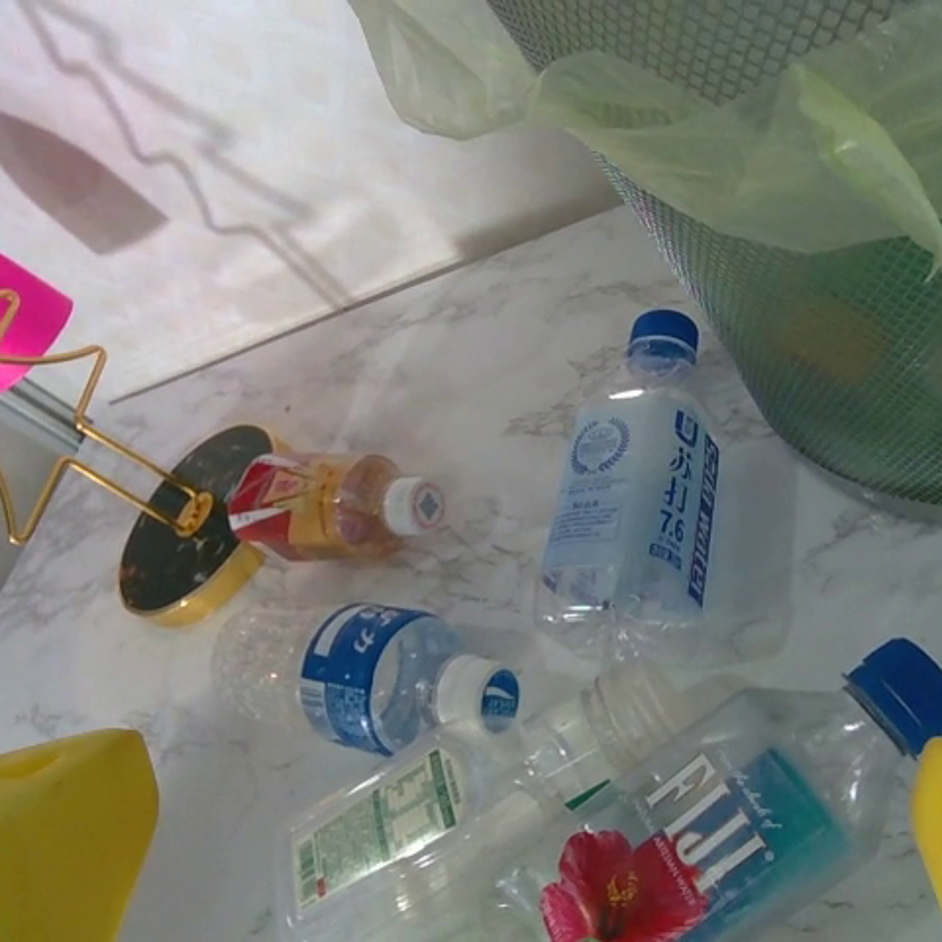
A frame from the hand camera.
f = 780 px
[request] Which direction, right or left as seen by the camera, moves the amber bottle at 324,501 horizontally farther from the thin liner?
A. right
B. left
[reply] B
[request] To push the blue-labelled bottle at 383,668 away from the FIJI bottle at 746,825, should I put my hand on the left or right side of the blue-labelled bottle at 383,668, as seen from the camera?
A. right
B. left
[reply] A
[request] An arrow drawn on the photo from the thin liner to the amber bottle at 324,501 points which way horizontally, right or left?
A. right
B. left
[reply] B
[request] Always grabbing the leftmost remaining item in view, which of the blue-labelled bottle at 383,668 or the FIJI bottle at 746,825 gets picked second?
A. the blue-labelled bottle
B. the FIJI bottle
[reply] B
[request] If the two were slid sideways, each keeping its distance from the camera, until they overlapped in the picture, which of the thin liner or the FIJI bottle at 746,825 would be on top?
A. the FIJI bottle
B. the thin liner
[reply] B
